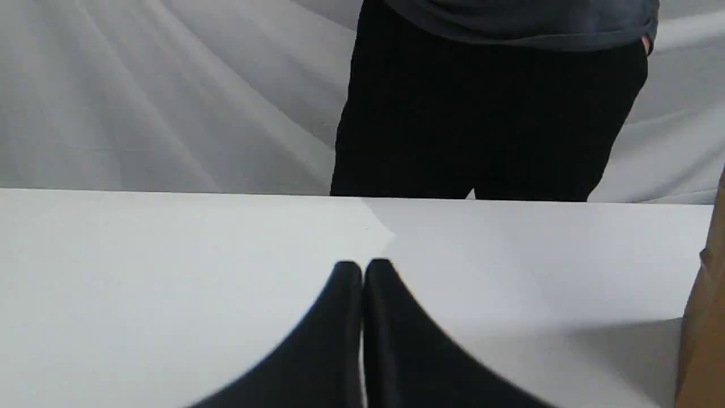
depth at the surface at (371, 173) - 76.5 centimetres
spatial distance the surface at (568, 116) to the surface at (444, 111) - 16.5 centimetres
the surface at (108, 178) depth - 123.9 centimetres
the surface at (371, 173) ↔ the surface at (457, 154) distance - 13.1 centimetres
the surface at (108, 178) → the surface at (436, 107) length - 89.9 centimetres
